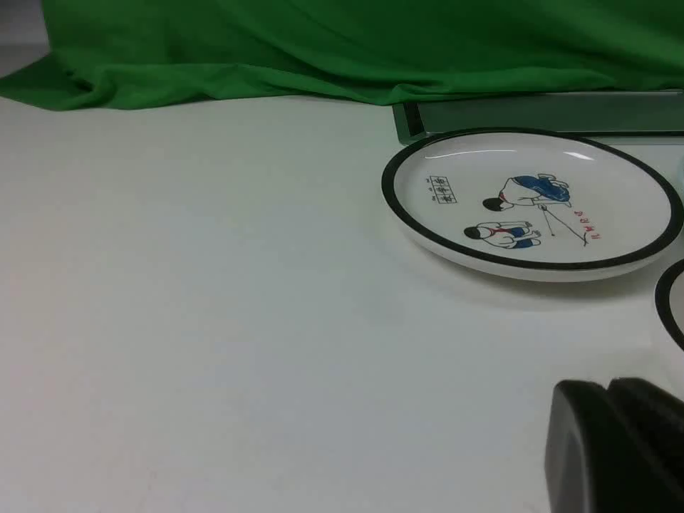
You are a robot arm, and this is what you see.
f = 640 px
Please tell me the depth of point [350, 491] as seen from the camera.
0.253 m
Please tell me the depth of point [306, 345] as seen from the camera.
0.324 m
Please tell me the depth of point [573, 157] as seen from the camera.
0.470 m
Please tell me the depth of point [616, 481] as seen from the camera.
0.085 m
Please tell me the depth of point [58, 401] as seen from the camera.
0.295 m
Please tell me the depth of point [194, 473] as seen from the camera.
0.261 m
